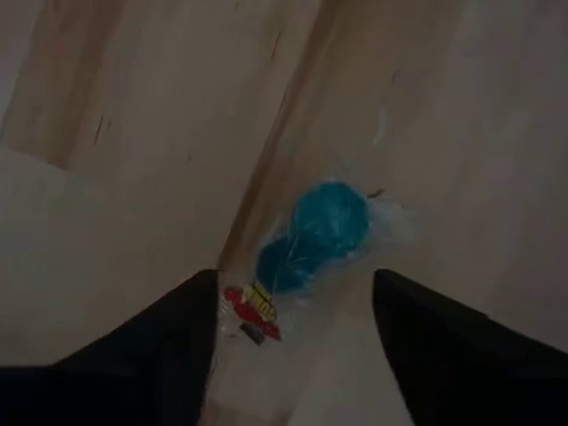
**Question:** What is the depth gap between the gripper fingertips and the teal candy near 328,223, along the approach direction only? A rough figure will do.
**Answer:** Approximately 0.03 m.

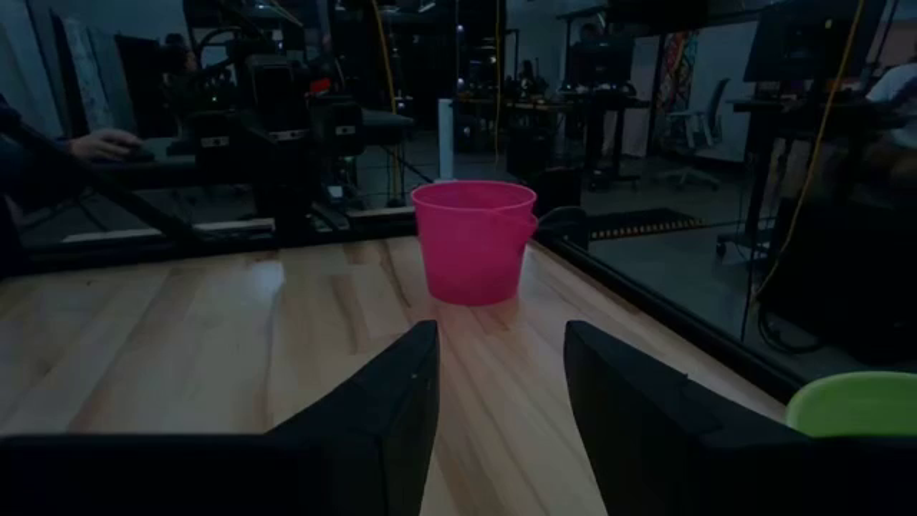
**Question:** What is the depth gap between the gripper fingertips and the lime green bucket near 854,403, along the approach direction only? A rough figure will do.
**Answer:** Approximately 0.07 m.

